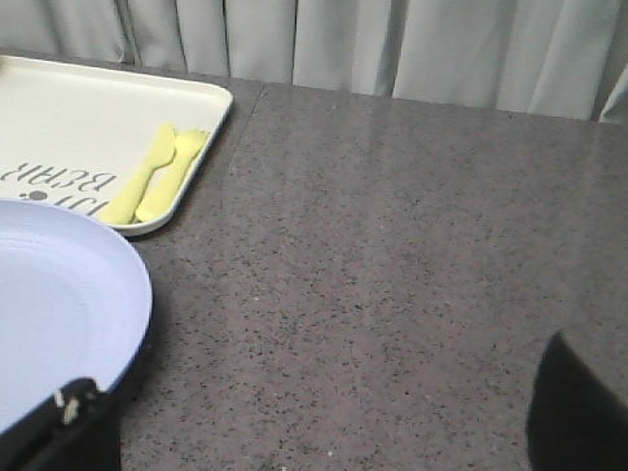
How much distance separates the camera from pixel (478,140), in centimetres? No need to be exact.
64 cm

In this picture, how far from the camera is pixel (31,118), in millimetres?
588 mm

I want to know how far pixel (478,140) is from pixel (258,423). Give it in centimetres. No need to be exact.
41 cm

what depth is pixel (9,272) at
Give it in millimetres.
410 mm

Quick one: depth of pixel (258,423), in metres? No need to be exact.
0.34 m

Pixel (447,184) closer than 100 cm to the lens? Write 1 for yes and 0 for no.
1

